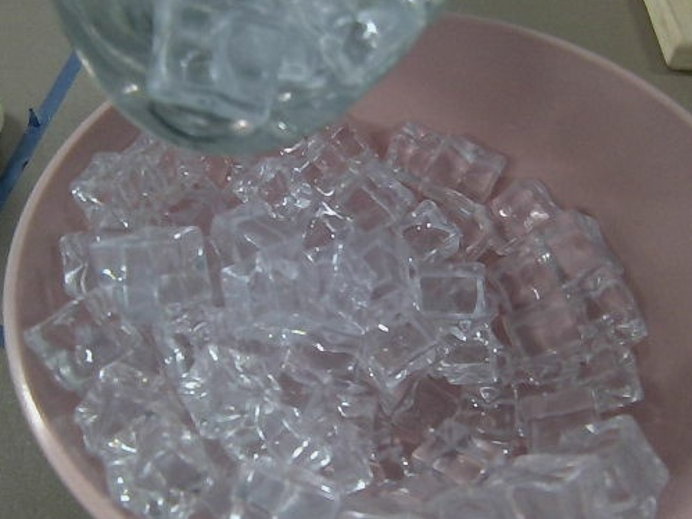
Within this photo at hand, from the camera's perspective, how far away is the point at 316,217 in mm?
224

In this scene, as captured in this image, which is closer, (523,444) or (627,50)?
(523,444)

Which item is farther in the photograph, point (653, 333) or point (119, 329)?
point (653, 333)

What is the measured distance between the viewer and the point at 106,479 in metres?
0.135

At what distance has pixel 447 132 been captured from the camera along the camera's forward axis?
251mm

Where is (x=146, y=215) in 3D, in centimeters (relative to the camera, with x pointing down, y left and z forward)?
(-1.4, 6.4, 20.5)

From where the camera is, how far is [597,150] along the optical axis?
0.767 ft

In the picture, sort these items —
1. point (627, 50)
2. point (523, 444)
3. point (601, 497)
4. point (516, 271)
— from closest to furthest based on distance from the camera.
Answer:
1. point (601, 497)
2. point (523, 444)
3. point (516, 271)
4. point (627, 50)

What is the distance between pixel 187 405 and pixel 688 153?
0.171 metres

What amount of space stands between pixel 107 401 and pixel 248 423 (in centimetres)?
4.0

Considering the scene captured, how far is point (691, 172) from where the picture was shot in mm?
207

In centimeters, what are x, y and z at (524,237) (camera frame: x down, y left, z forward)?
(-0.8, -6.4, 23.3)

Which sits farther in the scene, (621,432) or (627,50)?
(627,50)

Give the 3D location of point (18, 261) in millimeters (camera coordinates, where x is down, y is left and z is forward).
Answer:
(1, 81, 159)

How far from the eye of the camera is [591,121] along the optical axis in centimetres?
23.2

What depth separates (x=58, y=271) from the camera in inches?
6.76

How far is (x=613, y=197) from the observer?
232 millimetres

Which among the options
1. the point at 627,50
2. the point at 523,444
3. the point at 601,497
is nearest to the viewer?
the point at 601,497

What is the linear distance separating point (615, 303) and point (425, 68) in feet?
0.360

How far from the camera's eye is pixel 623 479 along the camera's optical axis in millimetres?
160

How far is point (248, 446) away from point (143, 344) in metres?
0.040

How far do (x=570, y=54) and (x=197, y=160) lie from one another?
0.442ft

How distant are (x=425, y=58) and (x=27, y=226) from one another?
153 millimetres
